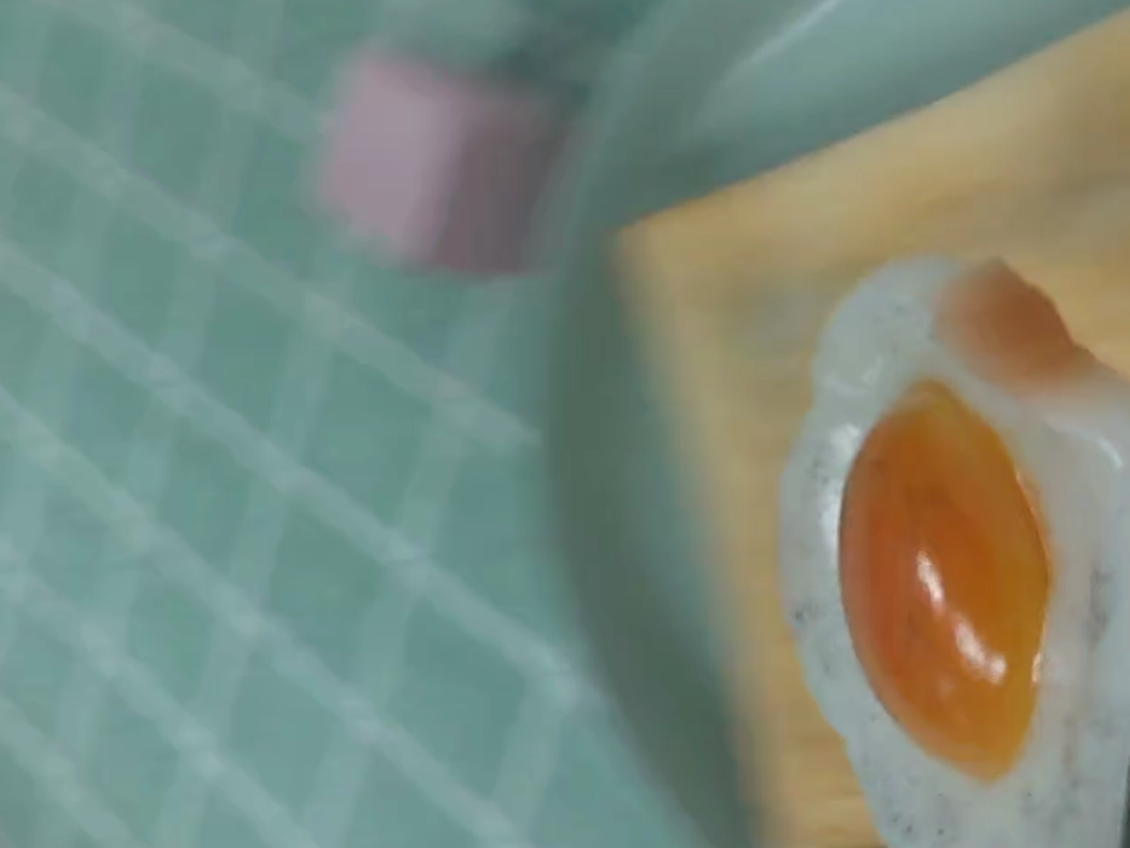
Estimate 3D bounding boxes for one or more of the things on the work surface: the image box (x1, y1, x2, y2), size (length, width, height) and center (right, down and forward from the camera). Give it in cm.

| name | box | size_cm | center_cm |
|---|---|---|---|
| pink cube | [317, 49, 565, 274] | [3.9, 2.6, 3.5] | [-2.5, -5.2, 33.6] |

